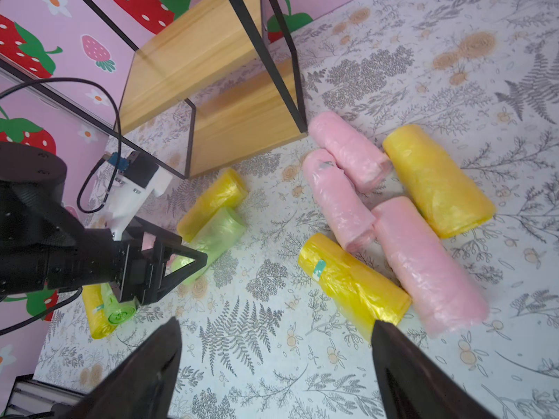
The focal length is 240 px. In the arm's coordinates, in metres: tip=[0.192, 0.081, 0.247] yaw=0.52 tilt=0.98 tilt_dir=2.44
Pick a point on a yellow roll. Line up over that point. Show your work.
Yellow roll: pixel (353, 282)
Going straight down, the gripper lands at: (359, 329)
Error right in the picture ≈ 0.001 m
Error up in the picture ≈ 0.046 m
Picture right, in the arm's axes = (cos(yaw), sin(yaw)) = (cos(0.52), sin(0.52)) = (0.868, 0.497)
Picture up, in the arm's axes = (-sin(yaw), cos(yaw)) = (-0.497, 0.868)
Move = error right * picture right + error up * picture up = 0.001 * (0.868, 0.497) + 0.046 * (-0.497, 0.868) = (-0.022, 0.040) m
Target = tip + move = (0.192, 0.081) + (-0.022, 0.040) = (0.170, 0.121) m
Length of the move = sqrt((-0.022)^2 + 0.040^2) = 0.046 m
Lined up before the move (within 0.02 m)? 0.046 >= 0.02, so no
